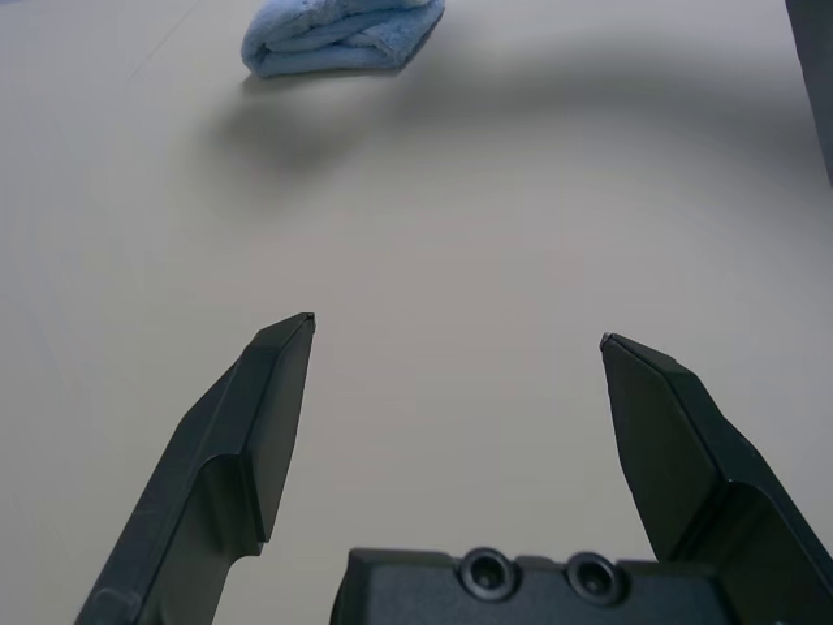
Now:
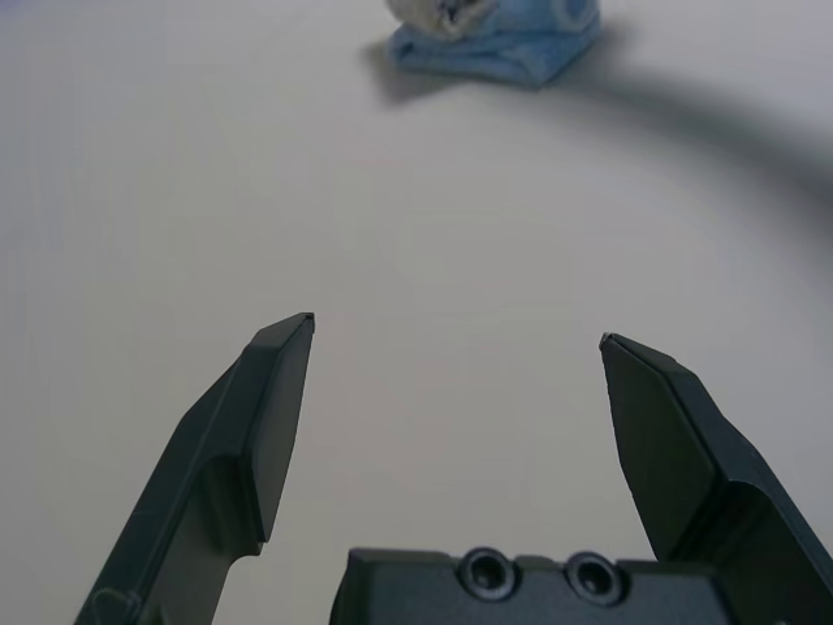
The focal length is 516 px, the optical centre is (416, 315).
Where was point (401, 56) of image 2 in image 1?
[260, 62]
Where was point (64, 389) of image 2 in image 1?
out of view
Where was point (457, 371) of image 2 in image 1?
[370, 367]
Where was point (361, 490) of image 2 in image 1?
[298, 510]
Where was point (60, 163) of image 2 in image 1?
out of view
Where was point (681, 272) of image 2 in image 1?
[563, 220]
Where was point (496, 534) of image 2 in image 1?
[437, 517]
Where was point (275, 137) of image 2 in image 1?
[141, 170]
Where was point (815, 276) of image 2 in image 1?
[681, 197]
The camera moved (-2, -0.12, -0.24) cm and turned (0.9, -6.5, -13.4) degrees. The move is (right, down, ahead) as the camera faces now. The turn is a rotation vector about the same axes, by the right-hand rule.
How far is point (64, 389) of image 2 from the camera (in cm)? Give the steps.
Match in image 1: out of view, so can't triangulate
Estimated depth: about 30.3 cm
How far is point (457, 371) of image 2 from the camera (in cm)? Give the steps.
Match in image 1: (370, 367)
Lens distortion: small
With the camera's turn undone = (370, 367) rotated by (-0.9, 6.5, 13.4) degrees = (416, 370)
Disparity in x = 416 - 457 = -41 px
Pixels from centre = 416 - 416 = 0 px
Depth = (focal length * move right - pixels from centre * move ahead) / disparity = (516 * (-2) - 0 * (-0.24)) / (-41) = (-1032 - 0) / (-41) = -1032 / (-41) = 25.2 cm
